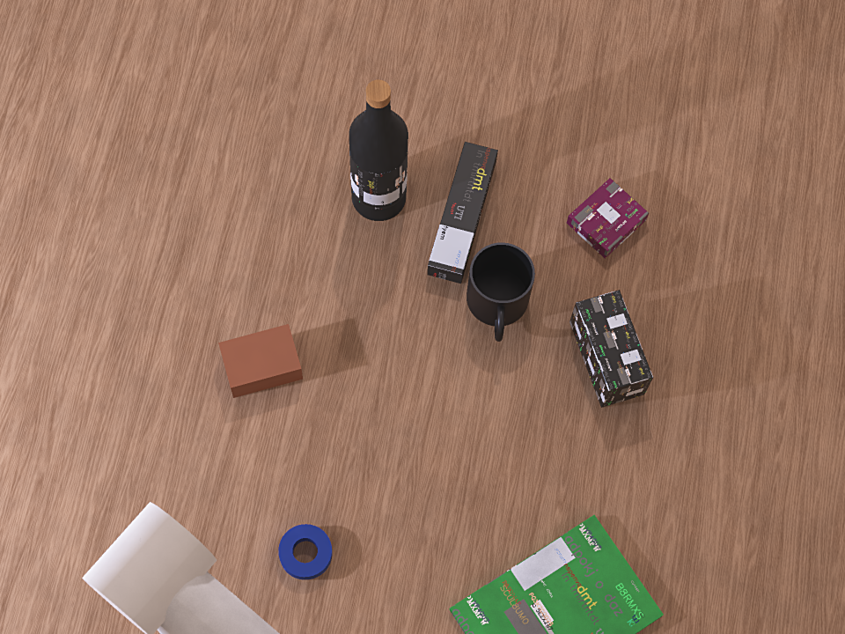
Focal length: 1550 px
the box at <607, 217> distance to camera	2.12 m.
distance the block at <260, 360> to the box at <607, 217>	0.51 m.
the spot at pixel <656, 264> observed depth	2.13 m.
the block at <260, 360> distance from viewpoint	2.02 m.
camera range to the bottle at <378, 157>	1.96 m.
